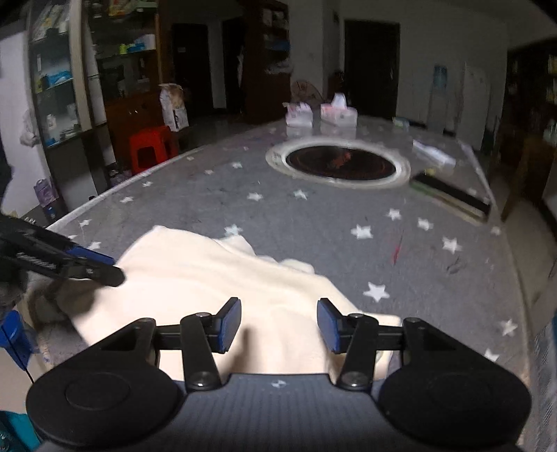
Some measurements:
[request] Can you tell how far the spot at pixel (463,204) is from the camera?
[reply] 0.36 m
[request] Please tell me the depth of the spot at pixel (123,232) as seen from the camera.
[reply] 0.32 m
[request] Camera-wise, the spot at pixel (348,81) or the spot at pixel (465,98), which is closer?
[reply] the spot at pixel (465,98)
[request] Who's farther from the camera here, the spot at pixel (192,46) or the spot at pixel (471,81)?
[reply] the spot at pixel (192,46)
[request] What depth does the camera see the spot at pixel (212,51) at?
[reply] 3.73 m
